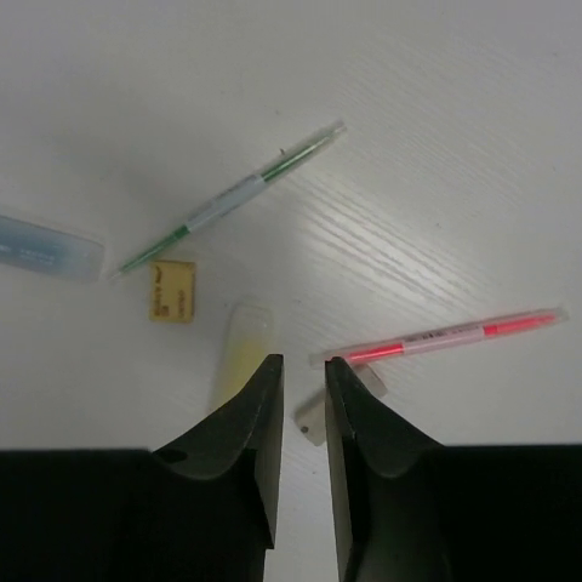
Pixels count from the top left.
### Seen from the camera, does reaching the yellow marker located at 240,352 from its left put the hand between the blue marker located at 6,237 and the yellow marker located at 240,352?
yes

### Splitting the photo into two halves along a vertical line through the gripper, is the thin pink pen located at 449,336 missing from the right or left part?
left

### Where should a robot be, left or right of the thin pink pen located at 449,336, to push it away from the side edge of the picture it's nearest?
right

### If you covered the half of the photo that does show the blue marker located at 6,237, which half would stay visible, right or left?
right

